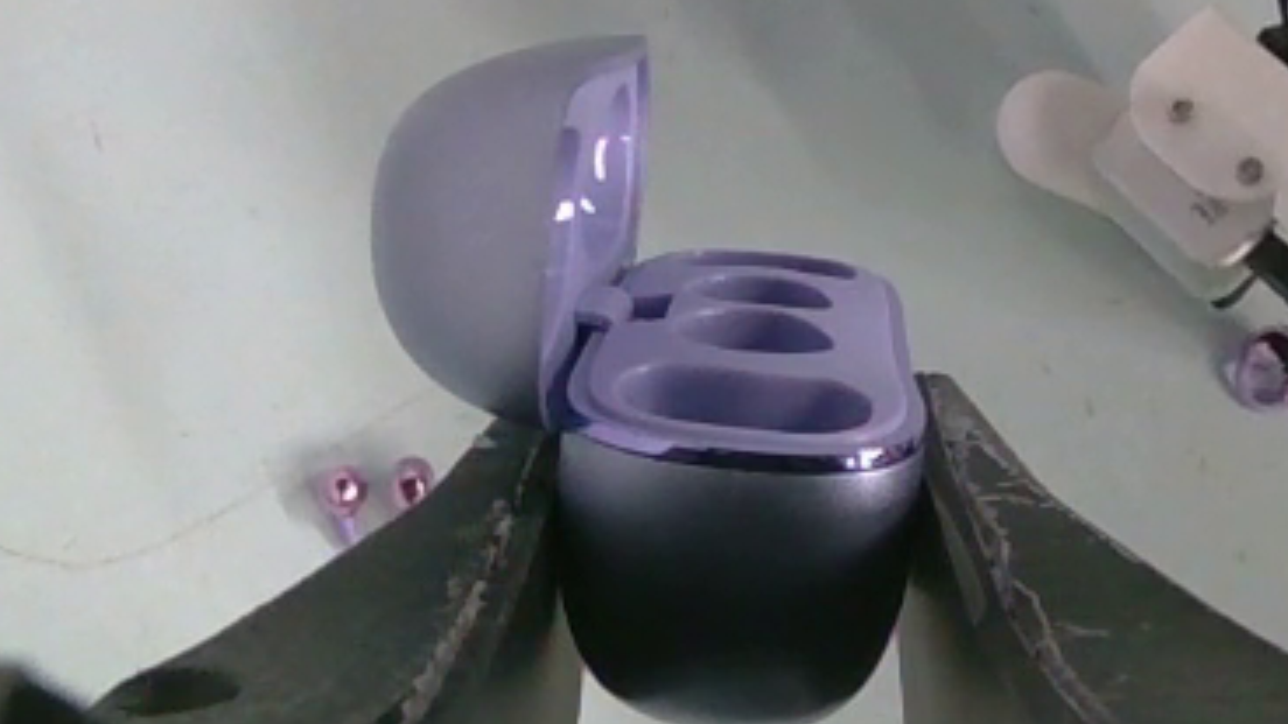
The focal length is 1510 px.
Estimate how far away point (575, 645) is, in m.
0.128
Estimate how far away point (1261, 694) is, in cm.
7.4
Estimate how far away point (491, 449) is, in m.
0.120
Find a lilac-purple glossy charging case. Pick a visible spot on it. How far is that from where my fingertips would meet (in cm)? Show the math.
Where the fingertips would meet: pixel (753, 408), depth ≈ 14.9 cm
Lilac-purple glossy charging case: pixel (712, 368), depth ≈ 11.4 cm
Ahead = object depth − fingertip depth = 11.4 − 14.9 = -3.5 cm
Right of the fingertips ≈ -0.3 cm
Down from the fingertips ≈ -0.7 cm
Straight-line distance = √(ahead² + right² + down²) = √((-3.5)² + (-0.3)² + (-0.7)²) = 3.6 cm
